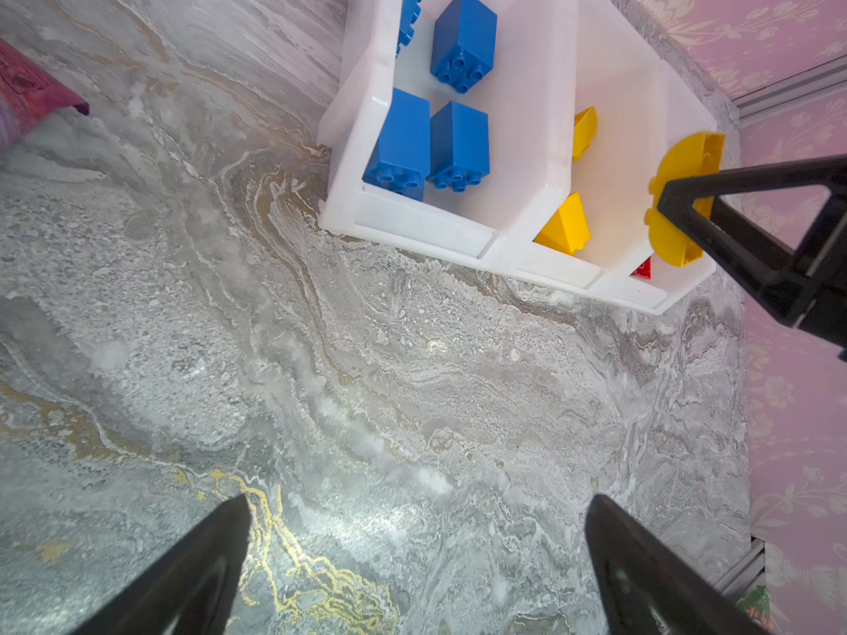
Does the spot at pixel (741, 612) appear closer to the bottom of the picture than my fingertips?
Yes.
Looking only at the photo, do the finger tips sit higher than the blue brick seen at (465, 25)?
No.
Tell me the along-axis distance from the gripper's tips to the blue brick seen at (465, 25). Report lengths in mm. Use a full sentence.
In the pointing direction, the distance still to close between the jaws and the blue brick seen at (465, 25) is 222 mm.
